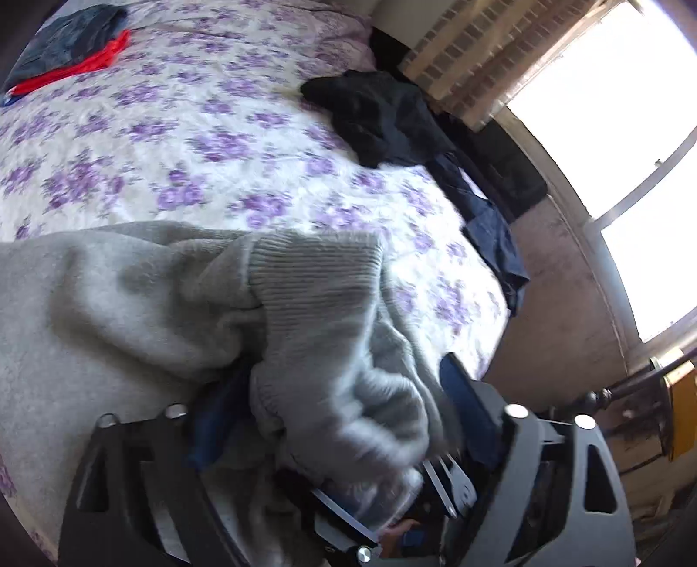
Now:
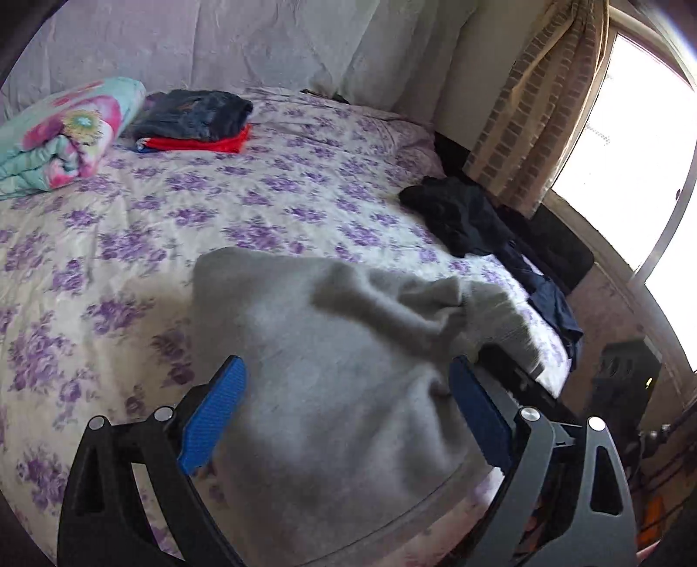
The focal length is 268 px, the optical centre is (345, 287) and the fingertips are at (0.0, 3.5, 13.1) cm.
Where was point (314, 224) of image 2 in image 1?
[153, 142]
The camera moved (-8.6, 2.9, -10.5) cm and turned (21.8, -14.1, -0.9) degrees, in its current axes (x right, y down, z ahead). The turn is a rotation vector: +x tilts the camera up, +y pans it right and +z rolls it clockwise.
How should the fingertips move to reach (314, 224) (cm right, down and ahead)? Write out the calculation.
In image 1: (153, 142)
Lens distortion: too large to triangulate
Depth ≈ 36.6 cm
Right of the camera ≈ -4.4 cm
Down from the camera ≈ -8.7 cm
Offset = (right, down, depth) - fingertips = (-4.4, -8.7, 36.6) - (0.0, 3.5, 13.1) = (-4.4, -12.2, 23.5) cm
Between the fingers? no
